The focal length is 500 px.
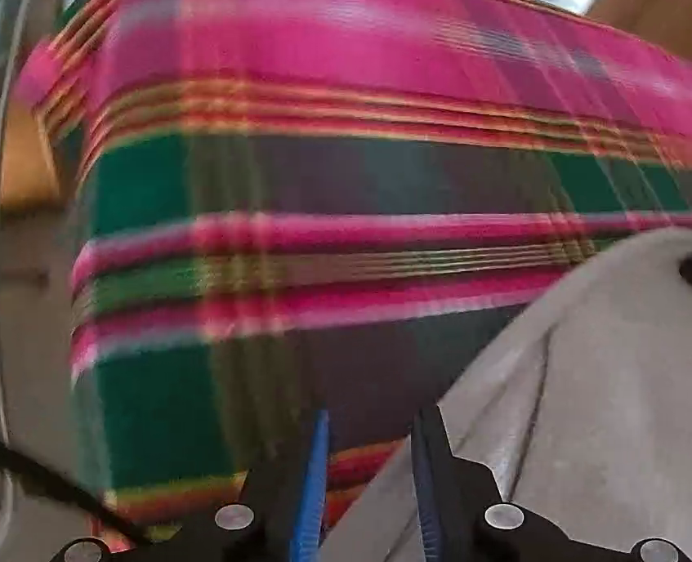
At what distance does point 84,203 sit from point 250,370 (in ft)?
0.27

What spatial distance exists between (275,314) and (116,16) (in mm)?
177

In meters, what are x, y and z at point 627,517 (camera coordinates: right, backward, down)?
(0.085, -0.124, 0.072)

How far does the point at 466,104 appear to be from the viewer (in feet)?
0.76

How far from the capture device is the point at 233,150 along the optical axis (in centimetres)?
17.0

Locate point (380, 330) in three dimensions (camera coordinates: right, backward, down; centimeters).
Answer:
(1.1, -15.6, 1.5)

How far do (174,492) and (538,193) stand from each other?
189mm

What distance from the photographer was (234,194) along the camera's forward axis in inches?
6.38

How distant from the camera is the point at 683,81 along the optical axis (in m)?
0.38

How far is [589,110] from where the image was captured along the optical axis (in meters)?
0.27

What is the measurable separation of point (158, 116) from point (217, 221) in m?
0.05

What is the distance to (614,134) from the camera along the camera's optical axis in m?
0.27

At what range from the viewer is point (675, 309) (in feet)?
0.61

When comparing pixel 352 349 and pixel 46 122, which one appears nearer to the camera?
pixel 352 349

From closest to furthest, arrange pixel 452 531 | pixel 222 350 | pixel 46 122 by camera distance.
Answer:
1. pixel 452 531
2. pixel 222 350
3. pixel 46 122

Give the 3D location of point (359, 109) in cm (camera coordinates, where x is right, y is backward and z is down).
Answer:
(0.5, -20.2, -7.2)

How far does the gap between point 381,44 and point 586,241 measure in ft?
0.45

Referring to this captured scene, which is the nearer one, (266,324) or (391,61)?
(266,324)

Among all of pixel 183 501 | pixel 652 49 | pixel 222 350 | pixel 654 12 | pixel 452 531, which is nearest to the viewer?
pixel 452 531

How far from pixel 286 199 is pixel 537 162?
0.13 metres

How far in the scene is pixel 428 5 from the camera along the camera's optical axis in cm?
27.1

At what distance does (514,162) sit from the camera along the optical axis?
220mm
